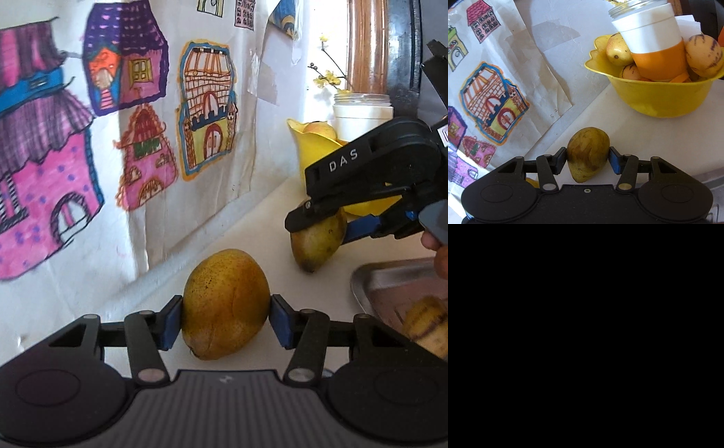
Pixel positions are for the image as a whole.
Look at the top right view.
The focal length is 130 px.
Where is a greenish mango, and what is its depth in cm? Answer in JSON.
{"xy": [588, 154], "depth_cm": 12.0}
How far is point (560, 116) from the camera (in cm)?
22.6
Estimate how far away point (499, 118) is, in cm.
14.9
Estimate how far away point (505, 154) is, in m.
0.169
